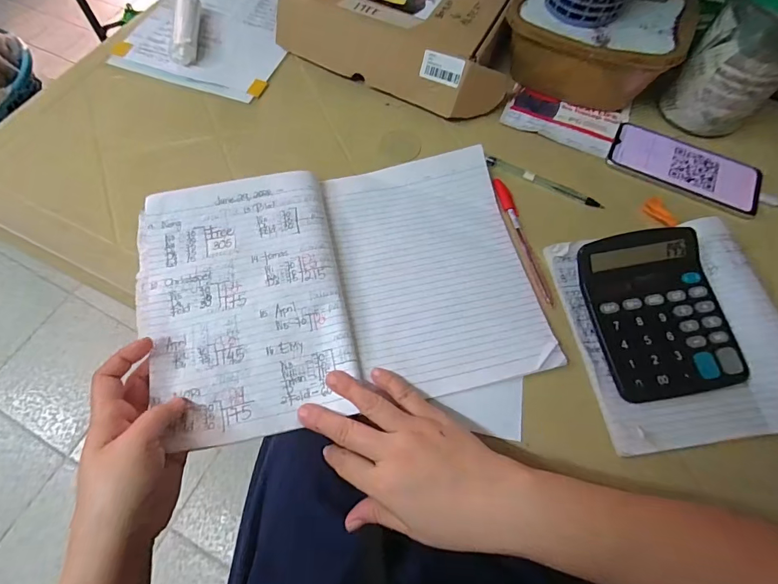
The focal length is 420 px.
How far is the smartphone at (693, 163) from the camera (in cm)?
47.6
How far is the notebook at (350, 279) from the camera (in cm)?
39.8
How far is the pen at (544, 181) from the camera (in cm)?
47.0
